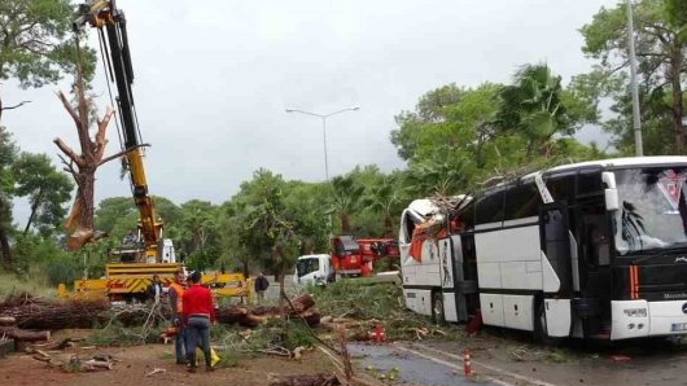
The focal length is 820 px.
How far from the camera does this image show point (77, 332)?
59.3 ft

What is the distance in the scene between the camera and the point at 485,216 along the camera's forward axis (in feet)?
59.9

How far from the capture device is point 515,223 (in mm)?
16596

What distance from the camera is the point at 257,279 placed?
62.6ft

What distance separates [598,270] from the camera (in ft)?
46.4

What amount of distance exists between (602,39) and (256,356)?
30102 millimetres

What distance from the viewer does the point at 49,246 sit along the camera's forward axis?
182ft

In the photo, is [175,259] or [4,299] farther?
[175,259]

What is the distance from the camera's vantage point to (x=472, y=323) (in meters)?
19.2

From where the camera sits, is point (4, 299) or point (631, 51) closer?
point (4, 299)

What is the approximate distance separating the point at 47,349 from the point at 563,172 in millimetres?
10587

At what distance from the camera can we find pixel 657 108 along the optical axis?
4076 centimetres

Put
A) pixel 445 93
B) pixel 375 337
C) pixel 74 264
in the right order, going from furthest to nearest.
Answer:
pixel 445 93
pixel 74 264
pixel 375 337

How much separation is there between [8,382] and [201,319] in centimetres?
310

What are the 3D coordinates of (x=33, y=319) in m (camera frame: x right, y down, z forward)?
(-6.73, 2.74, 17.07)

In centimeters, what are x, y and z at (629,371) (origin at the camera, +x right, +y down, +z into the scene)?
(427, 269, 1279)

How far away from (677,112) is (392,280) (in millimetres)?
15981

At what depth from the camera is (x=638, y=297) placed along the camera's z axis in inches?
535

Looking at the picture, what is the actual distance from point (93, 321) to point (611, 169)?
11.3 metres

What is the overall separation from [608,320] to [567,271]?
109cm

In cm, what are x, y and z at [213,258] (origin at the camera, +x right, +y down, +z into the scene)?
(-947, 476, 5886)

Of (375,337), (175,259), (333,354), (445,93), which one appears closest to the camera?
(333,354)

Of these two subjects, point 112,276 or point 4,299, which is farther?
point 112,276
